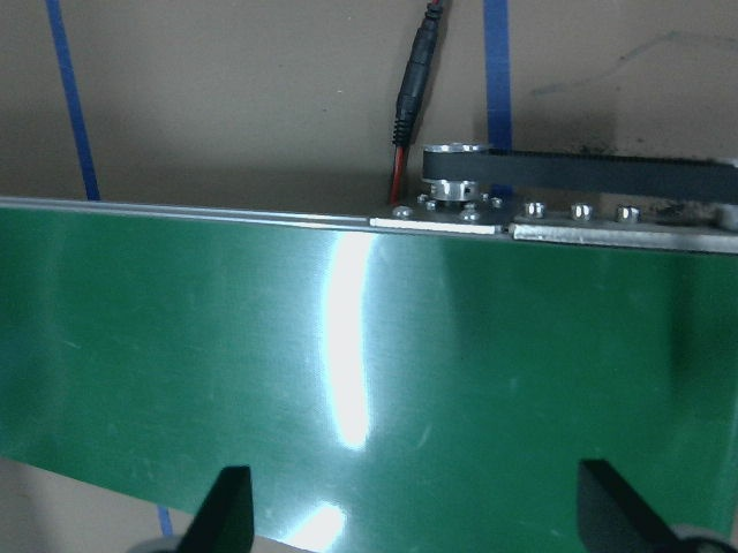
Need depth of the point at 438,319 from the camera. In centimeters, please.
Roughly 19.0 centimeters
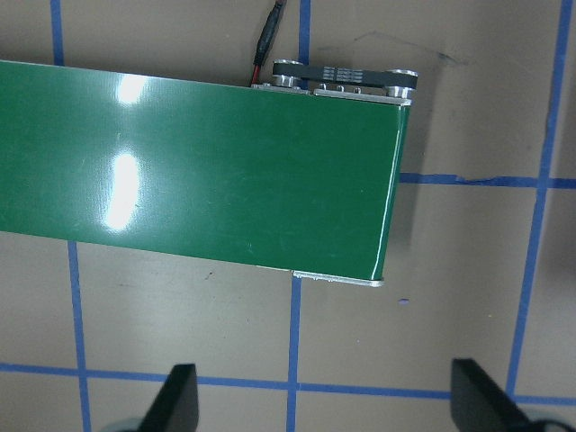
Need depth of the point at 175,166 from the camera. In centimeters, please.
Roughly 35.6 centimeters
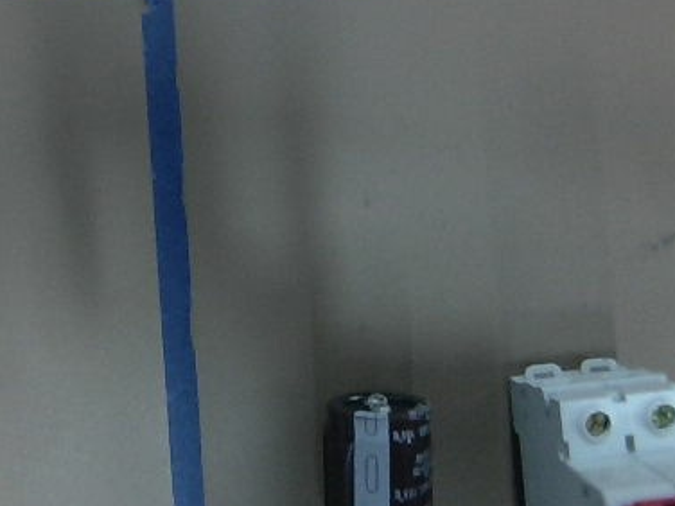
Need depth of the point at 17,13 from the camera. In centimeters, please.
Roughly 24.4 centimeters
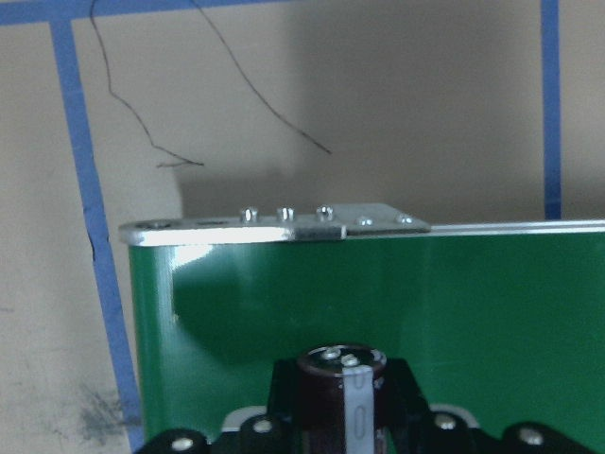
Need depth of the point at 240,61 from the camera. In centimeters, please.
Roughly 21.8 centimeters
